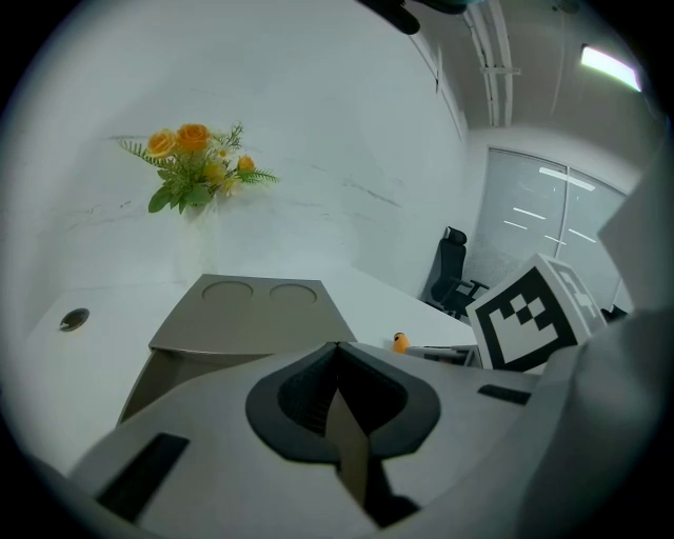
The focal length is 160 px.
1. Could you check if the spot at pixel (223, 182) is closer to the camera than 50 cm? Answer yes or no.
yes
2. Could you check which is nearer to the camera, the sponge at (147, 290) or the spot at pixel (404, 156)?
not in frame
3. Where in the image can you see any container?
(248, 315)
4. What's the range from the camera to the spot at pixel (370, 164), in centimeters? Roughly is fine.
51 cm
